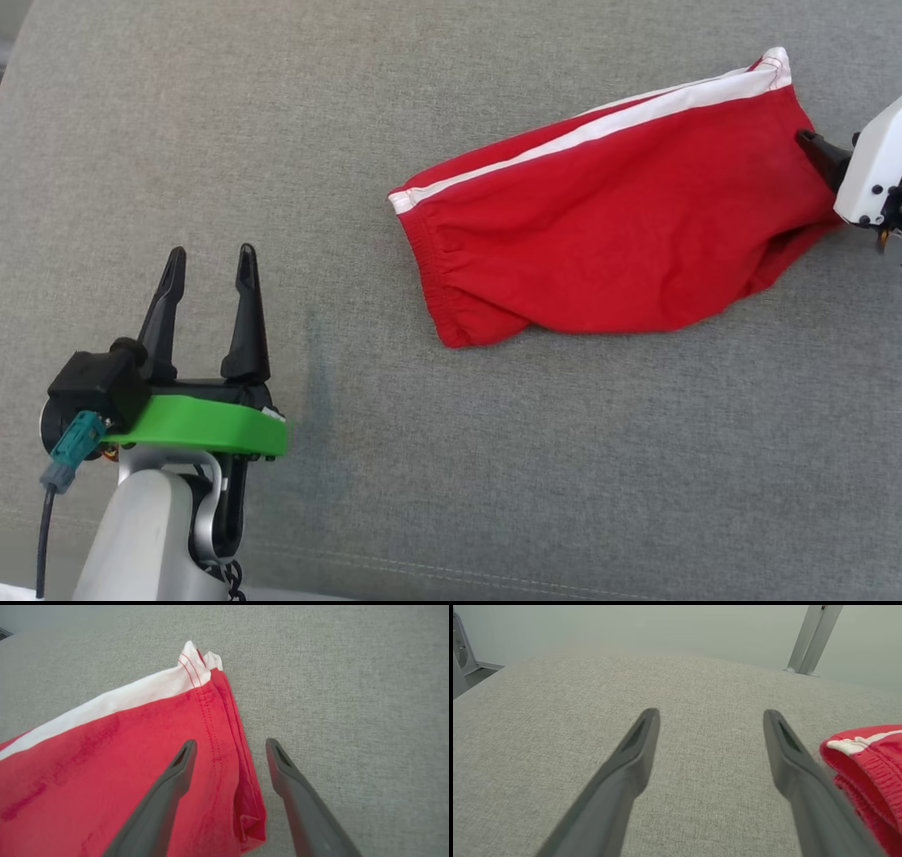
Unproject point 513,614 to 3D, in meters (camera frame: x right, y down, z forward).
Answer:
(-0.463, -0.329, 0.740)

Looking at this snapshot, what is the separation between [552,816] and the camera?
190 millimetres

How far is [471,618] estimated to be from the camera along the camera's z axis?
774 mm

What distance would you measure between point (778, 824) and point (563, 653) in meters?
0.351

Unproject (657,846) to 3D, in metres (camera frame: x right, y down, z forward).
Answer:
(-0.012, 0.074, 0.178)

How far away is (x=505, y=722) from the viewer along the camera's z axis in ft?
0.848

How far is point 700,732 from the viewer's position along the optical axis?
0.255m

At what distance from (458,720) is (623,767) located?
0.883 feet

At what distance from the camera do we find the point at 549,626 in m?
0.743

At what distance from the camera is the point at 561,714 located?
26.9 centimetres

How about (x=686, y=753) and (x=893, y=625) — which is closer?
(x=686, y=753)

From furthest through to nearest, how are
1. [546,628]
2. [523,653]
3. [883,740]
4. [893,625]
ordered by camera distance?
[523,653]
[546,628]
[893,625]
[883,740]

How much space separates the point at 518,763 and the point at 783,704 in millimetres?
272

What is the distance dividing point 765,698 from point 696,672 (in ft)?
0.331

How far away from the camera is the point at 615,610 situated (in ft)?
2.211

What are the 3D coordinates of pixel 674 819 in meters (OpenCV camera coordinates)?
(-0.002, 0.061, 0.191)

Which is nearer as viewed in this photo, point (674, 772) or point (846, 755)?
point (846, 755)

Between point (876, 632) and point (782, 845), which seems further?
point (876, 632)

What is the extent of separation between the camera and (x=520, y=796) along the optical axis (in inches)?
7.90

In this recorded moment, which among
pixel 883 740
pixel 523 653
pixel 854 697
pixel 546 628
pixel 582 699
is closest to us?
pixel 883 740

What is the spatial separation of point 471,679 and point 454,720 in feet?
2.452

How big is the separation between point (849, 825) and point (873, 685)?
0.795 metres

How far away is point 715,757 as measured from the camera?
0.762 feet
